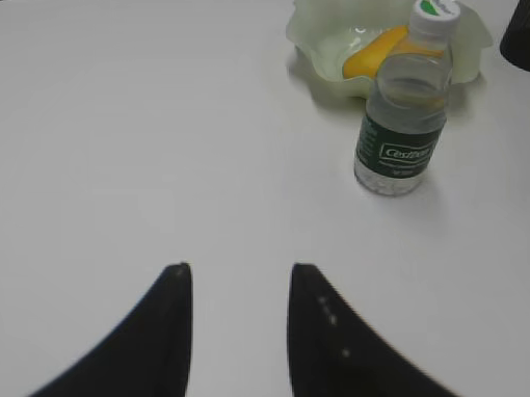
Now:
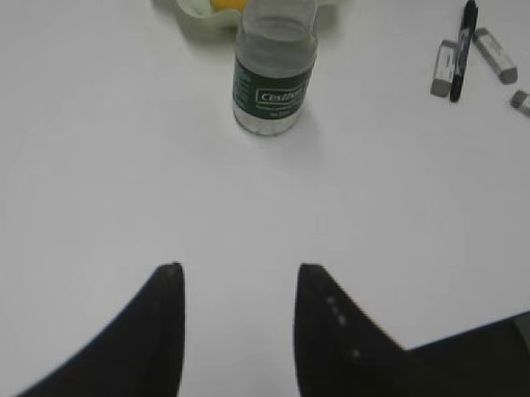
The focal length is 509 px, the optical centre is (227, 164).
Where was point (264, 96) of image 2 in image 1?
[389, 151]
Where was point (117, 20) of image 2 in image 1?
[256, 82]
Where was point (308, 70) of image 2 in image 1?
[436, 131]
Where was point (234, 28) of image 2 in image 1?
[363, 97]
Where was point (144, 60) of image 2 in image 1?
[276, 117]
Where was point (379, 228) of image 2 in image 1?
[500, 301]
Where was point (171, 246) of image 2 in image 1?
[281, 280]
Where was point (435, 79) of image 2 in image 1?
out of view
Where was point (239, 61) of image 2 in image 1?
[368, 116]
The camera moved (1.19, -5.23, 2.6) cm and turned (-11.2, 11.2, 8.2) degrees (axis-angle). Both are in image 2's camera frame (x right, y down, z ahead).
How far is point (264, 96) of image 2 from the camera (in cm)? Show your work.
Match in image 1: (389, 151)
Lens distortion: small
With the camera's turn undone = (389, 151) rotated by (11.2, -11.2, -8.2) degrees = (277, 36)
Shift in y = 36 − 96 = -60 px
Pixels from centre = 36 − 164 = -128 px
Depth = (focal length × move down − pixels from centre × move ahead) ÷ shift = (509 × (-5.23) − (-128) × 2.6) ÷ (-60) = (-2662.07 − (-332.8)) ÷ (-60) = -2329.27 ÷ (-60) = 38.8 cm
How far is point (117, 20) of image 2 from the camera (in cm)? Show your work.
Match in image 1: (256, 82)
Lens distortion: small
With the camera's turn undone = (256, 82) rotated by (11.2, -11.2, -8.2) degrees = (135, -22)
Shift in y = -22 − 20 = -42 px
Pixels from centre = -22 − 164 = -186 px
Depth = (focal length × move down − pixels from centre × move ahead) ÷ shift = (509 × (-5.23) − (-186) × 2.6) ÷ (-42) = (-2662.07 − (-483.6)) ÷ (-42) = -2178.47 ÷ (-42) = 51.9 cm
